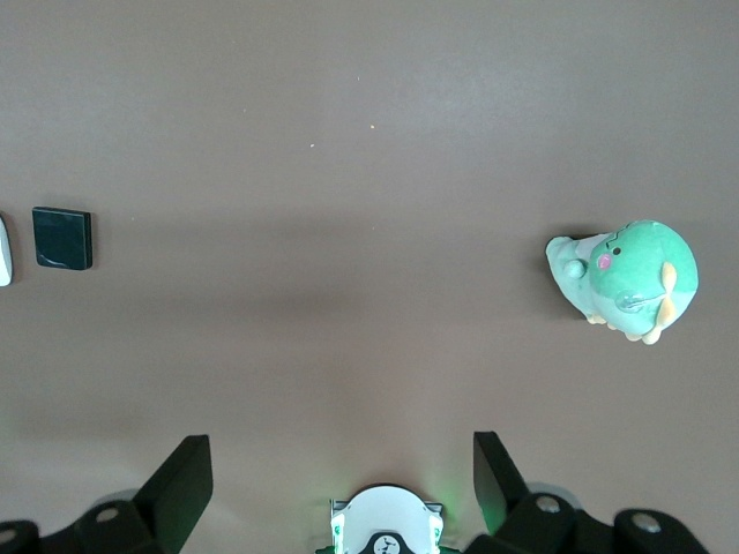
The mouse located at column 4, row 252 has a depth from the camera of 0.631 m.
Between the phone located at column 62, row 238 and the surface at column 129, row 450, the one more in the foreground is the phone located at column 62, row 238.
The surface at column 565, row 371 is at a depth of 0.668 m.
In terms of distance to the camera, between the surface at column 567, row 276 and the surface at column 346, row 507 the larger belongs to the surface at column 346, row 507.
